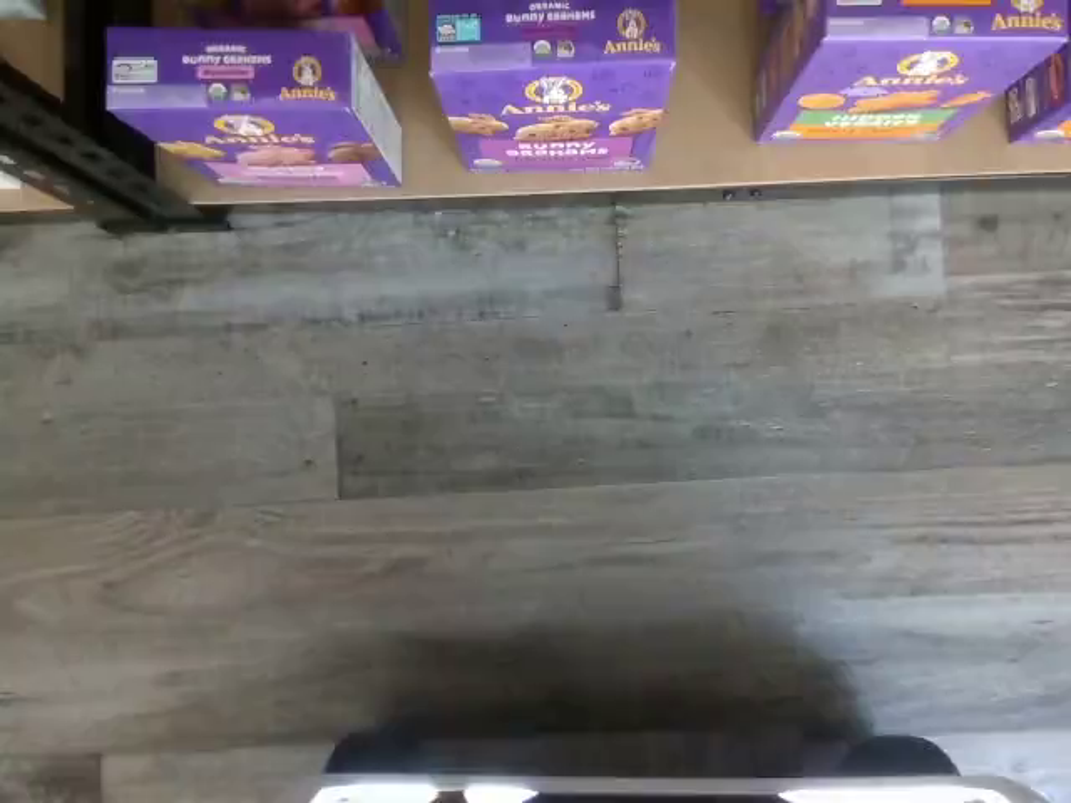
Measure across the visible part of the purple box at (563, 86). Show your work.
Actual span ≈ 13.6 cm
Edges: (437, 86), (670, 86)
Apparent span = 670 - 437 = 233 px
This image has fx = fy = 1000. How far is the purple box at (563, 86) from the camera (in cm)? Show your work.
Distance from the camera = focal length × actual span / apparent span = 1000 × 13.6 / 233 = 58.4 cm
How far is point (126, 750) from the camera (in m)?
0.824
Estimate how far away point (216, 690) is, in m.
0.824
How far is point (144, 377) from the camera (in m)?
0.839
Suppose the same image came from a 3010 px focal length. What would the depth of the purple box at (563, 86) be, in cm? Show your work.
Distance from the camera = focal length × actual span / apparent span = 3010 × 13.6 / 233 = 175.7 cm
